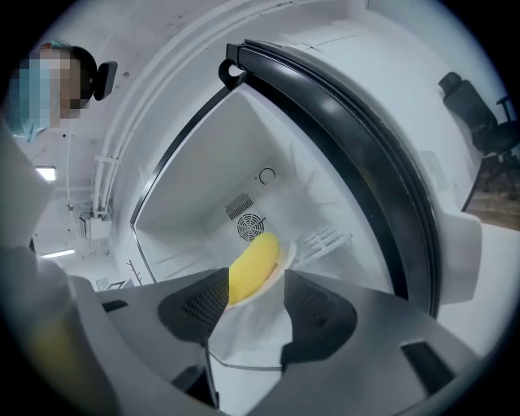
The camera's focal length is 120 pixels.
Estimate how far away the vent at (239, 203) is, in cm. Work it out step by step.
Physical span ≈ 8.4 cm
Opposite edges: (227, 213), (249, 197)
Span in pixels = √((249 - 227)² + (213 - 197)²) = 27 px
Depth = focal length × physical span / span in pixels = 120 × 8.4 / 27 = 37.3 cm
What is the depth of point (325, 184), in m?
0.122
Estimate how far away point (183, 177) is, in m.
0.208
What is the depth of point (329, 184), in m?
0.112
